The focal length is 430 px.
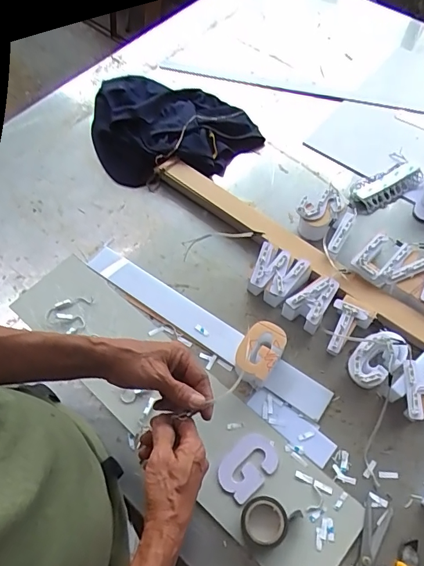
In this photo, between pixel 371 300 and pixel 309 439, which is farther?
pixel 371 300

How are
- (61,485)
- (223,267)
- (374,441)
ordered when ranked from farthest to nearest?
(223,267) → (374,441) → (61,485)

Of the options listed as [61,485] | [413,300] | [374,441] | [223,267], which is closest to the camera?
[61,485]

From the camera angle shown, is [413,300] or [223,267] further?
[223,267]

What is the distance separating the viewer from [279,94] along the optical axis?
2.998 feet

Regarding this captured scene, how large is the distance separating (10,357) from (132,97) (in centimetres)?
60.0

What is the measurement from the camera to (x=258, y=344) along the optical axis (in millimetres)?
651

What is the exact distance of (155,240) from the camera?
0.772 metres

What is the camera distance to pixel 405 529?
548 millimetres

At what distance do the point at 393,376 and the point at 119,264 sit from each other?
0.469 m

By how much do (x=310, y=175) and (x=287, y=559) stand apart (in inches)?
24.65

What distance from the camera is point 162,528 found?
0.414 m

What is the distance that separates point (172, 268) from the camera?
750 mm

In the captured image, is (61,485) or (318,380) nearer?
(61,485)

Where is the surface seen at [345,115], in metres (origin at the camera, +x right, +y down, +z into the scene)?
(0.280, -0.350, 0.901)

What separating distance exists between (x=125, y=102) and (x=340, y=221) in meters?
0.479

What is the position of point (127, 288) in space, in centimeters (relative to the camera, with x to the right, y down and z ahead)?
(-14.2, 0.9, 72.1)

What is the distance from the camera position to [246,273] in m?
0.737

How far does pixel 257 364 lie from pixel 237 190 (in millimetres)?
376

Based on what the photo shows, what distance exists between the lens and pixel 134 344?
49.9 cm

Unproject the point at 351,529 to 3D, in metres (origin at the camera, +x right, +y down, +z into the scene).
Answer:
(0.178, 0.313, 0.547)

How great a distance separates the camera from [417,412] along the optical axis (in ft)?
1.879

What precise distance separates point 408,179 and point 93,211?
0.588m
